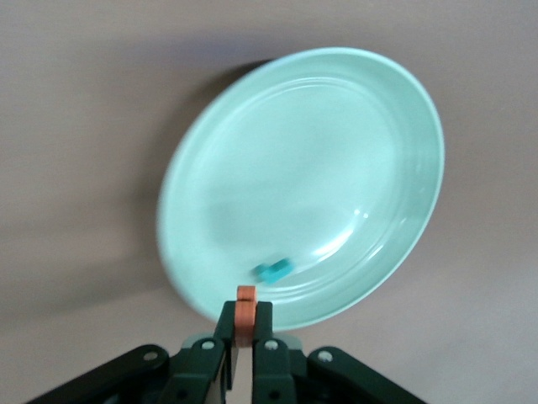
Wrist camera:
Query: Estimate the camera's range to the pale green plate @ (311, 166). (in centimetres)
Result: 21.7 centimetres
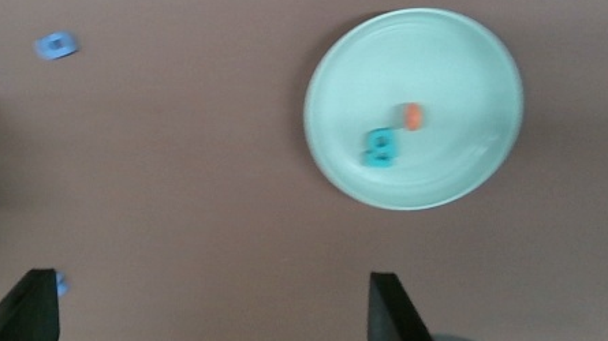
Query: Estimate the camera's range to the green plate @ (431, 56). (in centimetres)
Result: 49.7 centimetres
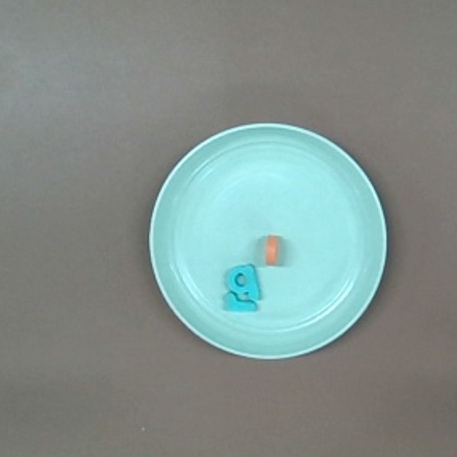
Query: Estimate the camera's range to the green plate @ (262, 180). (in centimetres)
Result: 53.1 centimetres
